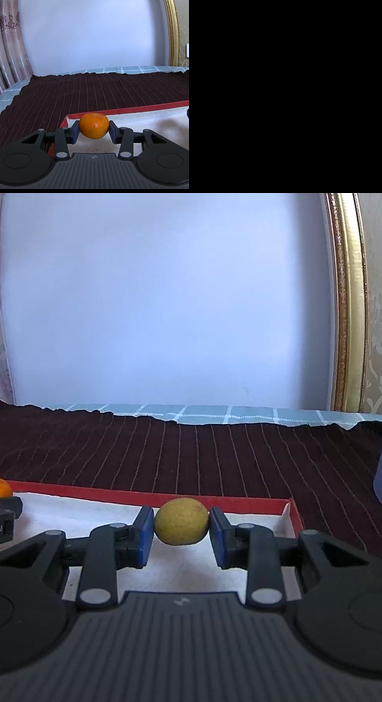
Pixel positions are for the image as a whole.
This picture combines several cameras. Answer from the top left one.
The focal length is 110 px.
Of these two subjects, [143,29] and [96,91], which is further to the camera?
[143,29]

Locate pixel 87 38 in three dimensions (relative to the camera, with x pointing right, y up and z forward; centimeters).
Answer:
(-5.5, 41.0, 72.4)

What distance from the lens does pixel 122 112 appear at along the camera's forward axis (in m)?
0.203

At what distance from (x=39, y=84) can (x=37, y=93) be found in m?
0.103

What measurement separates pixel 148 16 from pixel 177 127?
2.331ft

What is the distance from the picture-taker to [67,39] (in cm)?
75.4

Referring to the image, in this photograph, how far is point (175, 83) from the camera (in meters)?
0.318

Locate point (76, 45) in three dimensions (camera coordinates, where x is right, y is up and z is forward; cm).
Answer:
(-14.0, 38.0, 76.8)

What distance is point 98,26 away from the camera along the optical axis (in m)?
0.654

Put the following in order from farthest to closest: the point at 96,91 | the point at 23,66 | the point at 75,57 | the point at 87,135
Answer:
1. the point at 23,66
2. the point at 75,57
3. the point at 96,91
4. the point at 87,135

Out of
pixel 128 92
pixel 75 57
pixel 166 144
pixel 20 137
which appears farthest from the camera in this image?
pixel 75 57

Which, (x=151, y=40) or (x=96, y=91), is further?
(x=151, y=40)

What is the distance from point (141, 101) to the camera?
0.266m

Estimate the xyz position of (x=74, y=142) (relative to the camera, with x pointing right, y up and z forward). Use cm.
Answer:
(-2.0, -4.8, 10.0)

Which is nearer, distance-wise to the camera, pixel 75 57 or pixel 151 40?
pixel 151 40

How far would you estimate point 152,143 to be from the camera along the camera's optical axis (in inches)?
2.69

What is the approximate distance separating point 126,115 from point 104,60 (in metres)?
0.650

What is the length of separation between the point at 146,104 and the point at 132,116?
0.081 meters

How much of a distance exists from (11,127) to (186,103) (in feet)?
1.530

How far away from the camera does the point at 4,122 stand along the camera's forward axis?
26.1cm

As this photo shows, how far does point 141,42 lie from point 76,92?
58.7cm

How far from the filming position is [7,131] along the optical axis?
0.736 feet

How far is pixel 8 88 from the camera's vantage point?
0.579 meters
